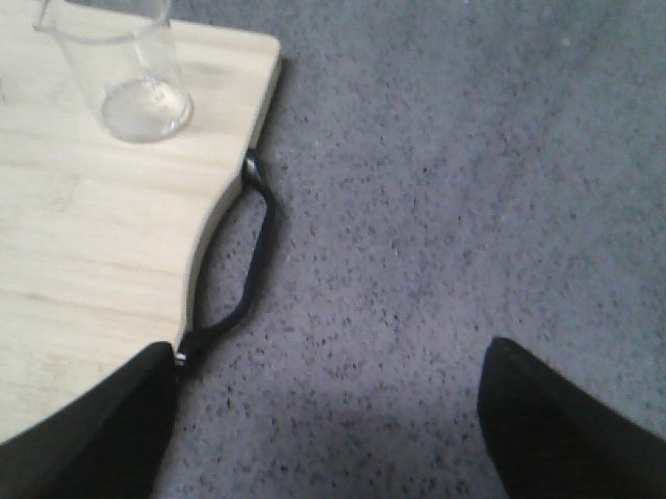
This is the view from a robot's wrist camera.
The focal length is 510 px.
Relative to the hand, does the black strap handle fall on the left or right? Going by the photo, left.
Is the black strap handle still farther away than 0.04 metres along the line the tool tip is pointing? yes
